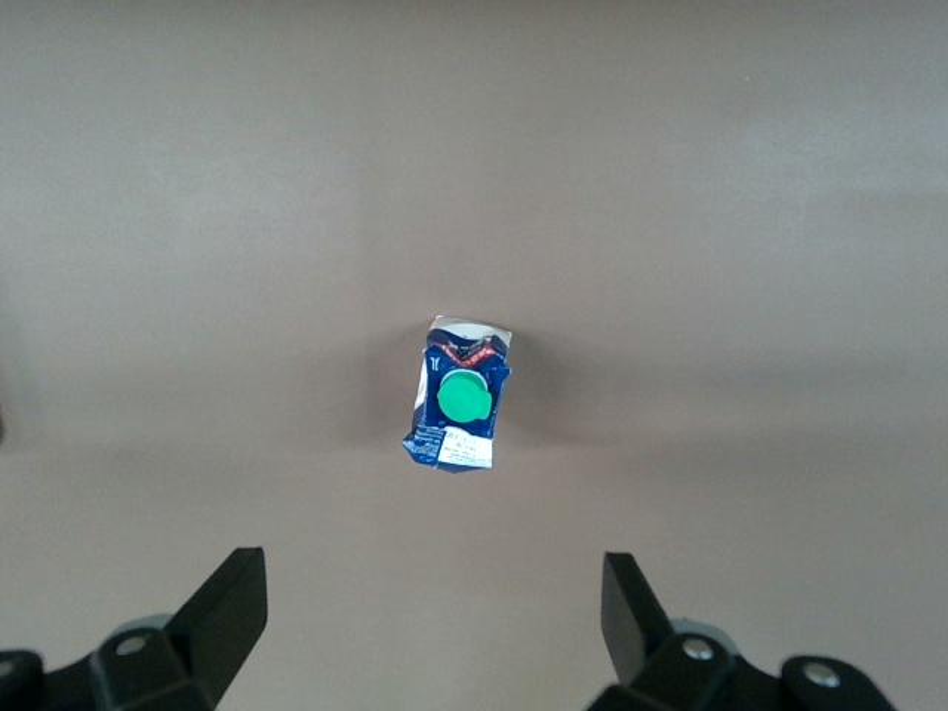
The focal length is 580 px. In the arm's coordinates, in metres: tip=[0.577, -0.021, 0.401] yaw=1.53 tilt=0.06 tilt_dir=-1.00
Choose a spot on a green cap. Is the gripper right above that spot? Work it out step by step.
Green cap: at (465, 400)
Going straight down, the gripper lands at: (472, 402)
Gap right in the image ~ -0.004 m
Gap up in the image ~ 0.001 m
Image right, in the arm's axes = (cos(yaw), sin(yaw)) = (cos(1.53), sin(1.53)) = (0.041, 0.999)
Image up, in the arm's axes = (-sin(yaw), cos(yaw)) = (-0.999, 0.041)
Move = gap right * image right + gap up * image up = -0.004 * (0.041, 0.999) + 0.001 * (-0.999, 0.041) = (-0.001, -0.004) m
Goal = tip + move = (0.577, -0.021) + (-0.001, -0.004) = (0.576, -0.025) m
Distance to move = sqrt((-0.001)**2 + (-0.004)**2) = 0.004 m
Lined up (within 0.02 m)? 0.004 < 0.02, so yes
